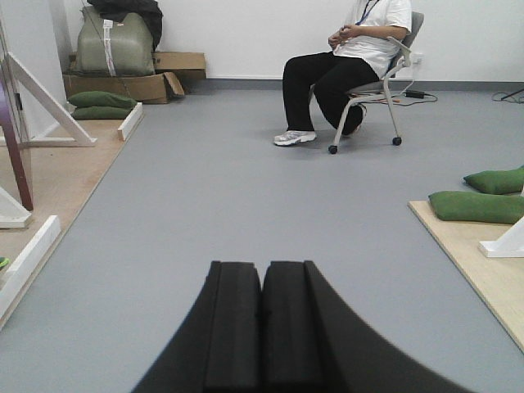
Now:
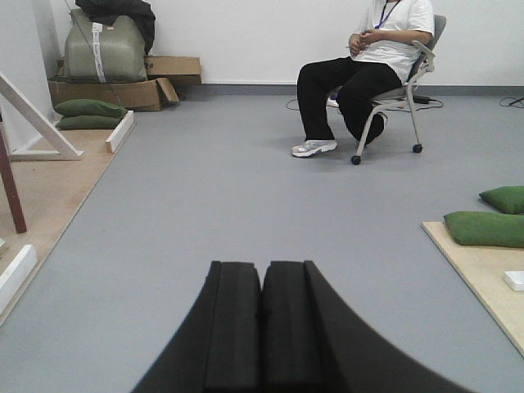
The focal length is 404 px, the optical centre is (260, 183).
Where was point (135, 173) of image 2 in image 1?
[145, 159]
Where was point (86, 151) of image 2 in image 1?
[99, 138]
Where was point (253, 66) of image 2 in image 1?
[255, 62]
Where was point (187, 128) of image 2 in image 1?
[193, 119]
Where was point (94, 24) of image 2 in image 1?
[105, 21]
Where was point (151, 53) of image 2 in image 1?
[158, 49]
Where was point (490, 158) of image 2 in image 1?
[477, 147]
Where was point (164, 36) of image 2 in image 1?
[170, 32]
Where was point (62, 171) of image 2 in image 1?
[78, 156]
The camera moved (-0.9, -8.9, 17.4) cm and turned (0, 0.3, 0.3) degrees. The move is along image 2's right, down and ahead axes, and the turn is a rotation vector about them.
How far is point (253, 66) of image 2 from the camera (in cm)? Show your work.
In image 1: (255, 62)
Lens distortion: small
With the camera's turn undone = (255, 62) rotated by (0, -0.3, -0.3) degrees = (252, 62)
Parallax in y = 62 - 66 = -4 px, too small to triangulate
Depth by eye ≈ 379.8 cm
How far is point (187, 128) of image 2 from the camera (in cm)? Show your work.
In image 1: (193, 119)
Lens distortion: small
With the camera's turn undone = (193, 119) rotated by (0, -0.3, -0.3) degrees = (190, 119)
Parallax in y = 119 - 128 = -9 px, too small to triangulate
Depth by eye ≈ 299.5 cm
